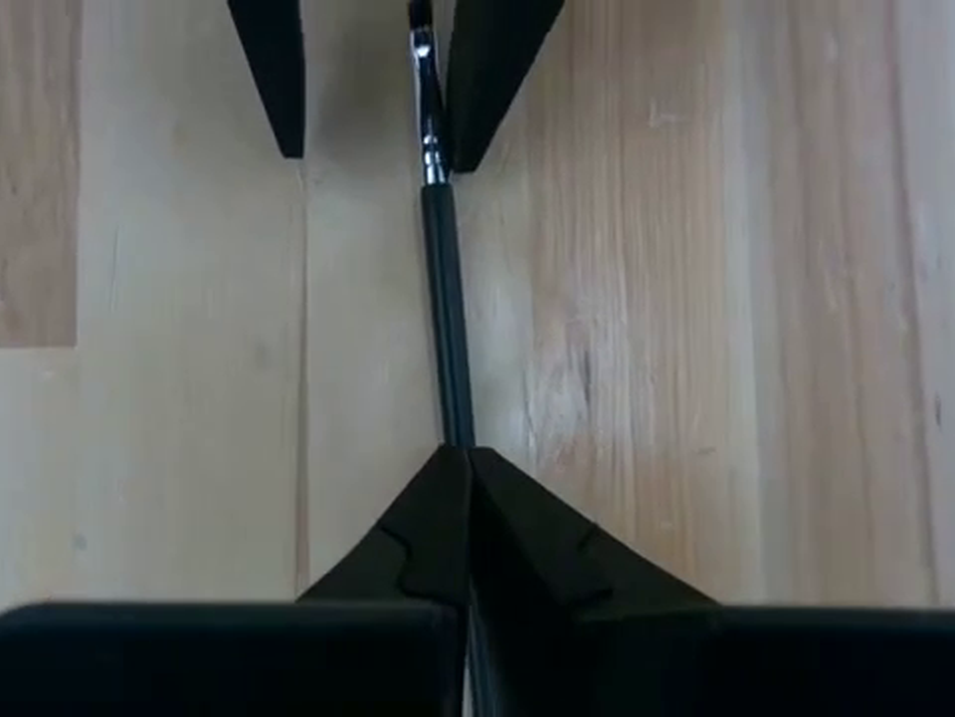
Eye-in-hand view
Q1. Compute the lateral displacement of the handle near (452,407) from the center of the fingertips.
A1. left 0.2 cm

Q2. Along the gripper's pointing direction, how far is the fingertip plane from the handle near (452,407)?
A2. approximately 1.4 cm

